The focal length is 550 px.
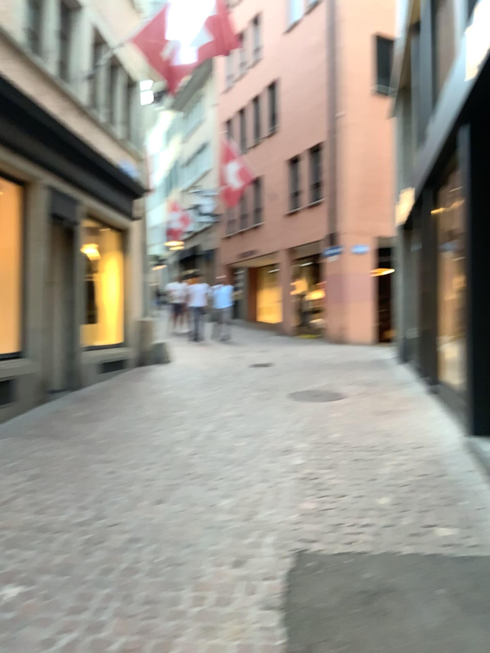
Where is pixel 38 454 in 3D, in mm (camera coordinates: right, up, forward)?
(-1691, -1108, 4508)

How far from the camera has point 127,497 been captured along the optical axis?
356cm

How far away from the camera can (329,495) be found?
355 centimetres

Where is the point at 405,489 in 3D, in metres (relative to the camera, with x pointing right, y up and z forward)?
(1.06, -1.12, 3.60)

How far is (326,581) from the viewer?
2486 millimetres

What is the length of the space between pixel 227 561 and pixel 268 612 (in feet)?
1.53

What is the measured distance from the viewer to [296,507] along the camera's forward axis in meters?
3.35

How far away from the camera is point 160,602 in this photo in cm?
234

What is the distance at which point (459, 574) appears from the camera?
2.54 metres

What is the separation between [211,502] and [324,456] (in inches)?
49.0

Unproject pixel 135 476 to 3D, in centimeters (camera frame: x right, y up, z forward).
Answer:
(-78, -114, 395)

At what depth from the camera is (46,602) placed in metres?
2.38

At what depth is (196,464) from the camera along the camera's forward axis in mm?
4242

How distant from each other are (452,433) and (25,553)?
11.7 feet

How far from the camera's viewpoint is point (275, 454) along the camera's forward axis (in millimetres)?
4480
